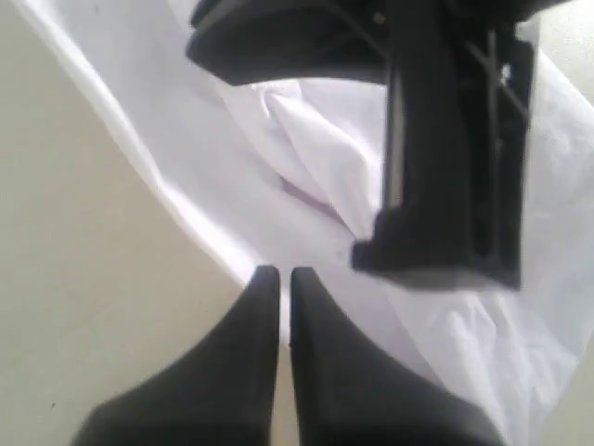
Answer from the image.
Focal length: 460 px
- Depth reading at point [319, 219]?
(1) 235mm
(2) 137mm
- 1
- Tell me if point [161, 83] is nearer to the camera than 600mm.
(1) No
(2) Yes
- 2
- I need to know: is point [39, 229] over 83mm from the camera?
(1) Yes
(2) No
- 1
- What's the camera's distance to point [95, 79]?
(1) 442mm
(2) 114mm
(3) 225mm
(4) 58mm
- 3
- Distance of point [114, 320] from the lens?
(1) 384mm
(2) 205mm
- 2
